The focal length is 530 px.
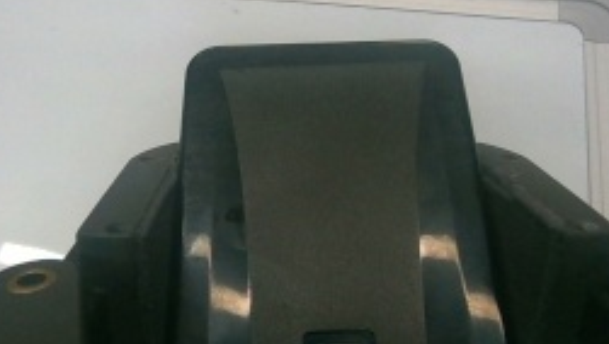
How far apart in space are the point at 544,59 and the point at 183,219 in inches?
5.76

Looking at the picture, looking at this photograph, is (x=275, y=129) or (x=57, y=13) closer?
(x=275, y=129)

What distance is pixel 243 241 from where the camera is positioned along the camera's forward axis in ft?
0.260

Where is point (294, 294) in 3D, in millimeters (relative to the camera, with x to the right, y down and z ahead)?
(-1, 18, 75)

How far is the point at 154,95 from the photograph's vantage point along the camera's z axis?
0.189 metres

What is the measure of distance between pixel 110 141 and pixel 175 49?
0.143 feet

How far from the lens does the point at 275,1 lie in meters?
0.203

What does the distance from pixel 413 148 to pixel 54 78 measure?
160 millimetres

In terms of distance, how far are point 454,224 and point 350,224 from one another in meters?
0.016

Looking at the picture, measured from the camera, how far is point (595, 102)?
16.9cm

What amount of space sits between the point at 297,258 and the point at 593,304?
4.1 cm

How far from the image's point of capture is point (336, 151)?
0.086 m

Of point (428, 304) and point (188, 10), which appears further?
point (188, 10)

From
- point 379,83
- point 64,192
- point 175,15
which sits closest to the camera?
point 379,83

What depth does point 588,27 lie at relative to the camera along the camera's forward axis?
18.3 cm

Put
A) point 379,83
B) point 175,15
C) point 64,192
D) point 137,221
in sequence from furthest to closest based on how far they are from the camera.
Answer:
1. point 175,15
2. point 64,192
3. point 379,83
4. point 137,221

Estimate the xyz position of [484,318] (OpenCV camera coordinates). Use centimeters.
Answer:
(2.6, 2.1, 7.6)

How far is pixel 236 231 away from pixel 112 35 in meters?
0.153

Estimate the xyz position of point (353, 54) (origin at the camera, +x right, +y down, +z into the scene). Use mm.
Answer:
(9, -21, 96)

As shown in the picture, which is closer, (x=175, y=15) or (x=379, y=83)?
(x=379, y=83)

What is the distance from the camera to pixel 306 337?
0.237 feet

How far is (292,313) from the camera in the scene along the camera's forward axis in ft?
0.242

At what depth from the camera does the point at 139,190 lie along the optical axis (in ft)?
0.267
